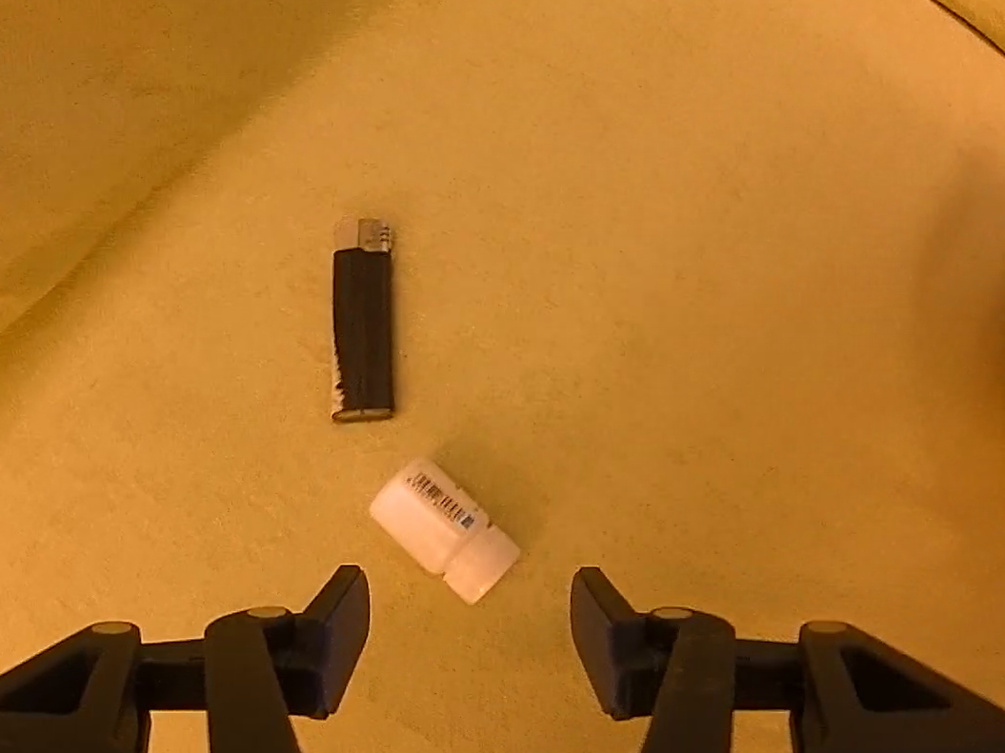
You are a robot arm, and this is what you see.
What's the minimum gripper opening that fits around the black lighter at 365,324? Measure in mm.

roughly 25 millimetres

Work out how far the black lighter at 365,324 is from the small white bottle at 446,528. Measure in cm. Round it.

roughly 9 centimetres

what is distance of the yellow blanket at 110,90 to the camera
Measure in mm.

roughly 259 millimetres

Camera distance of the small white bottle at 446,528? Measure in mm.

roughly 248 millimetres

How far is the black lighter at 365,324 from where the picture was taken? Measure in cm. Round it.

roughly 28 centimetres

